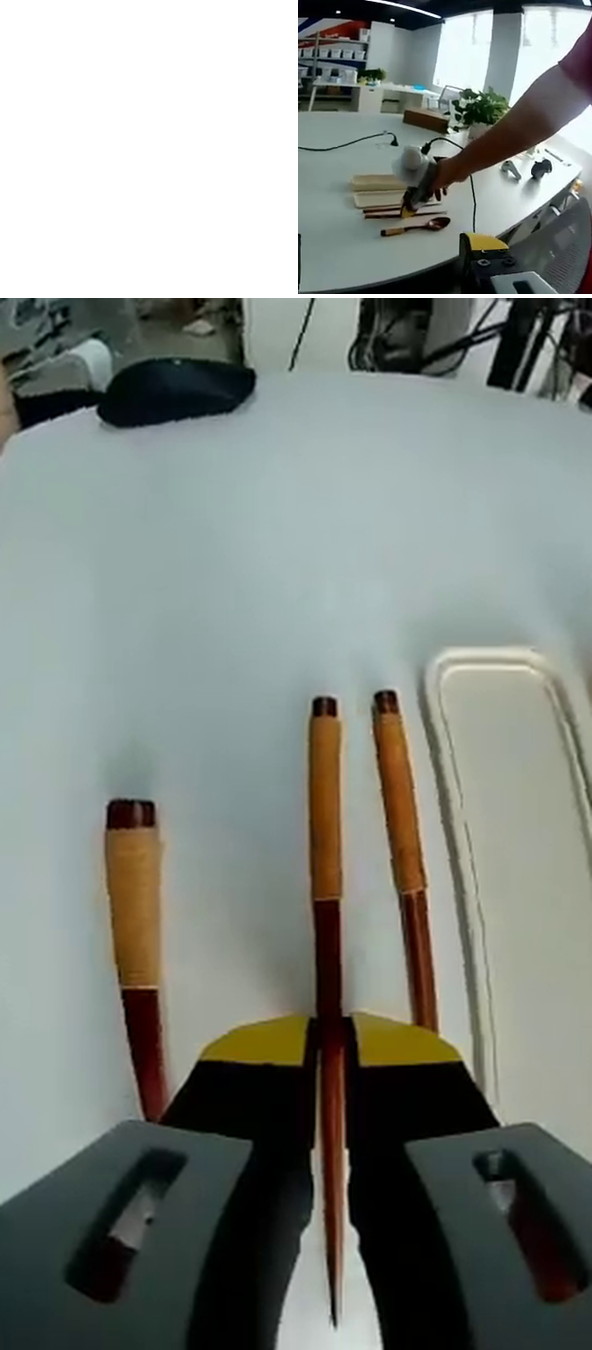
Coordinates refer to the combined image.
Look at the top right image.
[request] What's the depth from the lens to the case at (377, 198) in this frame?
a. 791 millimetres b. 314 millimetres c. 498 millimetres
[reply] c.
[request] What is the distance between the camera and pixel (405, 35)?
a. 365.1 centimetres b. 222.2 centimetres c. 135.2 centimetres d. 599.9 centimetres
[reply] d.
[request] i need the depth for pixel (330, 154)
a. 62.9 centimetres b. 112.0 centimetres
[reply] a.
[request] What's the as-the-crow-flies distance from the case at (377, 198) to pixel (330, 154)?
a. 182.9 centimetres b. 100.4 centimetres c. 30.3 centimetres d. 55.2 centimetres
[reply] c.
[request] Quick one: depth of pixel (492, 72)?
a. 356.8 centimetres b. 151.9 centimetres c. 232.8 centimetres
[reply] a.
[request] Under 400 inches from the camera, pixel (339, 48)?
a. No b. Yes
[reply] b.
